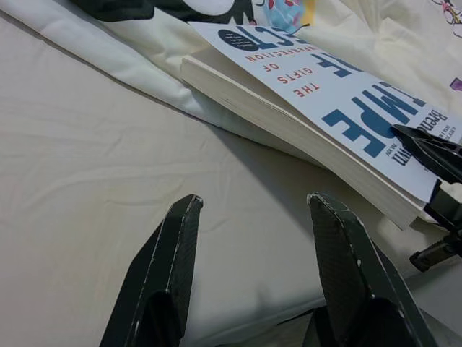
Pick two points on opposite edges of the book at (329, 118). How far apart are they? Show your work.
True size ~ 19.2 cm
Endpoints: (205, 49), (437, 178)
Size in pixels = sqrt((437 - 205)**2 + (178 - 49)**2) = 265 px
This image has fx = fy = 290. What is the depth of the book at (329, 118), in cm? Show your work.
Depth = focal length * true size / size in pixels = 290 * 19.2 / 265 = 21.0 cm
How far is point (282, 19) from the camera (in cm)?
31.0
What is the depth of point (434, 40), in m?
0.401
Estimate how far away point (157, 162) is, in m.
0.202
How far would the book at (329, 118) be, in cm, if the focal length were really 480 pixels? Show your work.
Depth = focal length * true size / size in pixels = 480 * 19.2 / 265 = 34.8 cm
